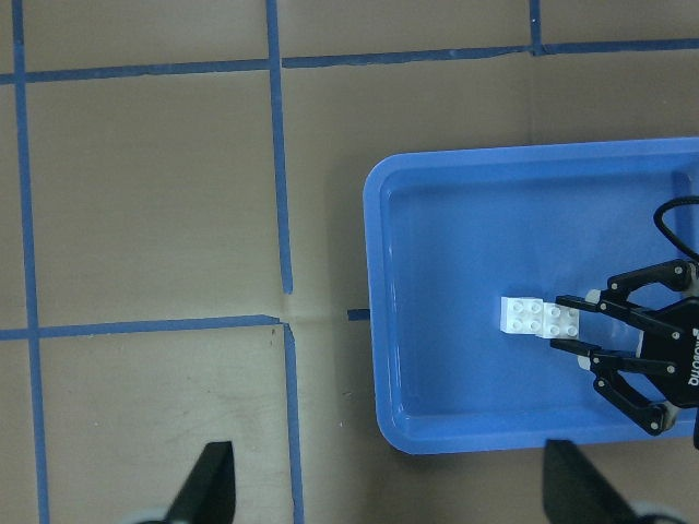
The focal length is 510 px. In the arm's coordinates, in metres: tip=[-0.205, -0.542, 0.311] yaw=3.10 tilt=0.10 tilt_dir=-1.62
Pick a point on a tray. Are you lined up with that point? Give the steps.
Tray: at (472, 228)
Spot straight below the gripper: (365, 324)
Gap right in the picture ~ 0.100 m
Gap up in the picture ~ 0.089 m
Picture right, in the arm's axes = (cos(yaw), sin(yaw)) = (cos(3.10), sin(3.10)) = (-0.999, 0.042)
Picture up, in the arm's axes = (-sin(yaw), cos(yaw)) = (-0.042, -0.999)
Move = gap right * picture right + gap up * picture up = 0.100 * (-0.999, 0.042) + 0.089 * (-0.042, -0.999) = (-0.104, -0.085) m
Goal = tip + move = (-0.205, -0.542) + (-0.104, -0.085) = (-0.309, -0.627) m
Length of the move = sqrt((-0.104)**2 + (-0.085)**2) = 0.134 m
Lined up (within 0.02 m)? 0.134 >= 0.02, so no
